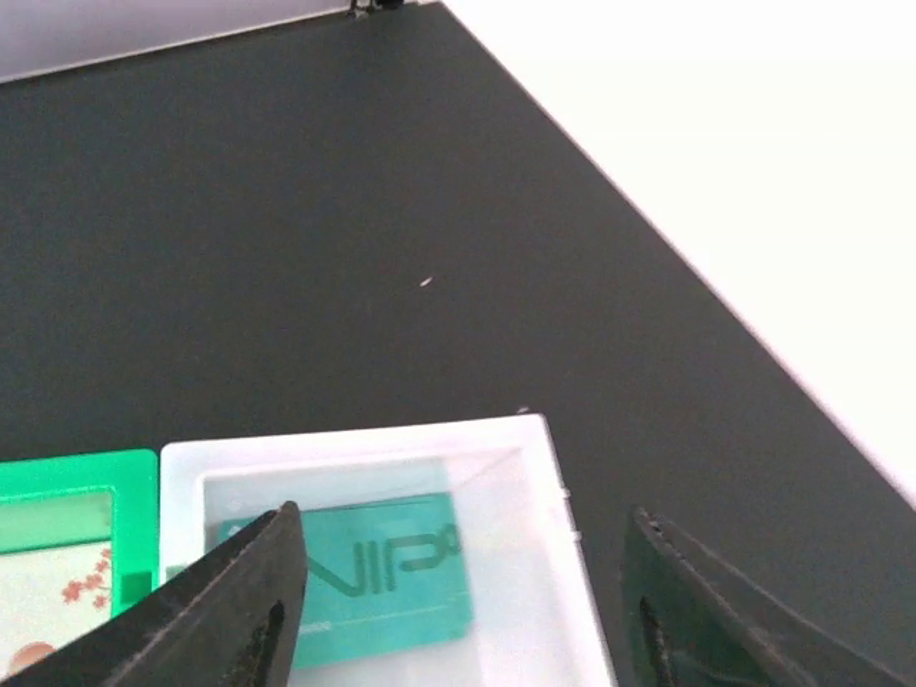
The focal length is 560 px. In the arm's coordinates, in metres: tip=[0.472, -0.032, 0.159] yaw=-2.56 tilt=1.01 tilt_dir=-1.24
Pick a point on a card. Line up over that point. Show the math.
Card: pixel (387, 590)
Spot straight below the gripper: (324, 607)
Gap right in the image ~ 0.024 m
Gap up in the image ~ 0.007 m
Image right, in the arm's axes = (cos(yaw), sin(yaw)) = (cos(-2.56), sin(-2.56)) = (-0.836, -0.549)
Image up, in the arm's axes = (-sin(yaw), cos(yaw)) = (0.549, -0.836)
Move = gap right * image right + gap up * image up = 0.024 * (-0.836, -0.549) + 0.007 * (0.549, -0.836) = (-0.016, -0.019) m
New position = tip + move = (0.472, -0.032) + (-0.016, -0.019) = (0.456, -0.051) m
Distance to move = sqrt((-0.016)**2 + (-0.019)**2) = 0.025 m
Lined up before the move (within 0.02 m)? 0.025 >= 0.02, so no
